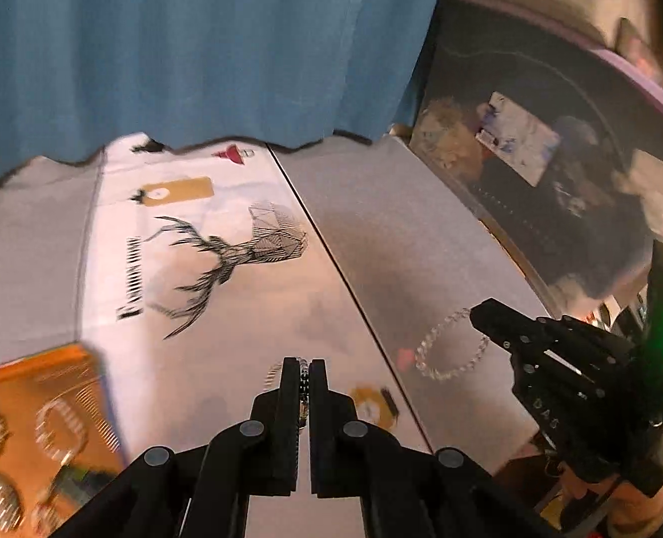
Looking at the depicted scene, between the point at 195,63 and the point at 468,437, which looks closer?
the point at 468,437

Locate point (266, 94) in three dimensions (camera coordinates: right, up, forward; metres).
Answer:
(-0.103, 0.298, 0.456)

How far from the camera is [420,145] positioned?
0.691 metres

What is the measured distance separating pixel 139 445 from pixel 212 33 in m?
0.532

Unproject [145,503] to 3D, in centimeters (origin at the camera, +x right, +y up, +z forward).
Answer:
(-3.5, -4.4, 3.8)

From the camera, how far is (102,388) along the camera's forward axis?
8.56 inches

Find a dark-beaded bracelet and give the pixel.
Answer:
(304, 389)

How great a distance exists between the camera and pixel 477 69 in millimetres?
460

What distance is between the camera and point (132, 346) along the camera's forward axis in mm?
255

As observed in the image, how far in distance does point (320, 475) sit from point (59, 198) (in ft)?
1.809

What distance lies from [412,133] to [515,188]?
33.5 centimetres

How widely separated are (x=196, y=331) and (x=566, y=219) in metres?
0.555

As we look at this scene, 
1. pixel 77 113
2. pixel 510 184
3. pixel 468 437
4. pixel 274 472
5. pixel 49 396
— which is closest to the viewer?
pixel 274 472

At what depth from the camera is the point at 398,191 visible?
0.559 meters

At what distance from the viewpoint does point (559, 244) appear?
42.1 cm

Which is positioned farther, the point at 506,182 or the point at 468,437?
the point at 506,182

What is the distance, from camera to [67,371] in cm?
21.2

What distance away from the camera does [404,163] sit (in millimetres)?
646
